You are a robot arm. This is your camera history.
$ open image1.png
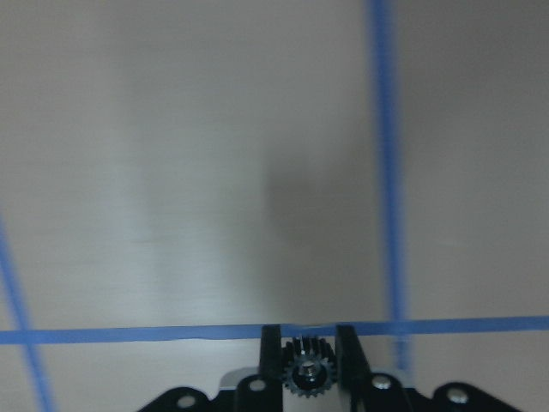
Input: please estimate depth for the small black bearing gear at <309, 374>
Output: 15.7 centimetres.
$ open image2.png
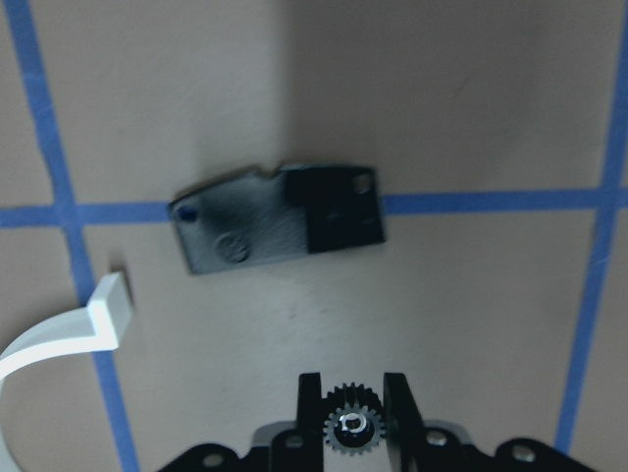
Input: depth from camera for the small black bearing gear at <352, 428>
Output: 15.2 centimetres.
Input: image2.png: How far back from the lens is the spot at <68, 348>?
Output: 20.4 centimetres.
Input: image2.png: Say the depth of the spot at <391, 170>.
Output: 19.5 centimetres.
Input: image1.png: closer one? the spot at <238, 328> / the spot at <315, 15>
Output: The spot at <315, 15>.
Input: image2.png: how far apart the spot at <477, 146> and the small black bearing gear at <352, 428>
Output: 12.2 centimetres.
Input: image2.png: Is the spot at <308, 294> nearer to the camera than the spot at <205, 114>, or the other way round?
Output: The spot at <205, 114>.
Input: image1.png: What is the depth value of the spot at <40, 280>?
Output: 25.2 centimetres.
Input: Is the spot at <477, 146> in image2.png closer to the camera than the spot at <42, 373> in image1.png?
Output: Yes.
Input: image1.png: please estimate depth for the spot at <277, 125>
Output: 22.5 centimetres.
